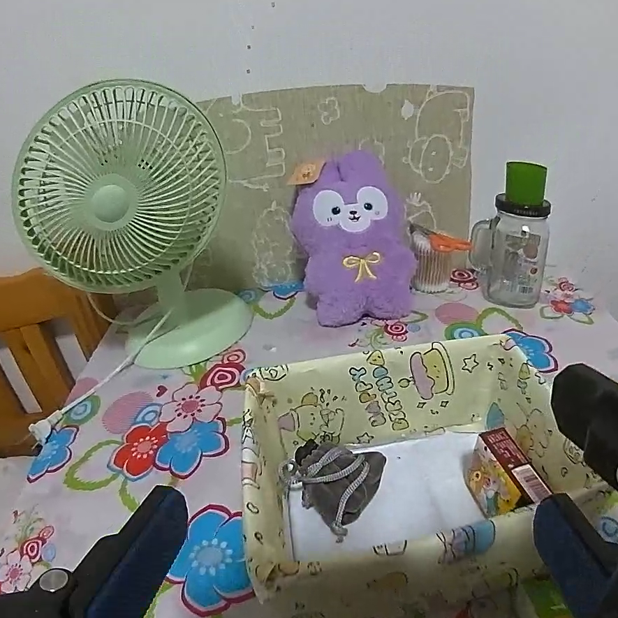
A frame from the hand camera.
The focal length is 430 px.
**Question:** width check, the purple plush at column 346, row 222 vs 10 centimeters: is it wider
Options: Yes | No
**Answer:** Yes

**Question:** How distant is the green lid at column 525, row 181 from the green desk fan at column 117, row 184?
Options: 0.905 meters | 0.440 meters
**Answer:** 0.440 meters

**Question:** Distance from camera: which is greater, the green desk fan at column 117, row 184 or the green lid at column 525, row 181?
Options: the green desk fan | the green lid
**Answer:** the green lid

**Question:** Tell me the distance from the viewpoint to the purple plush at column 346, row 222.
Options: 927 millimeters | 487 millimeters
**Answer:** 487 millimeters

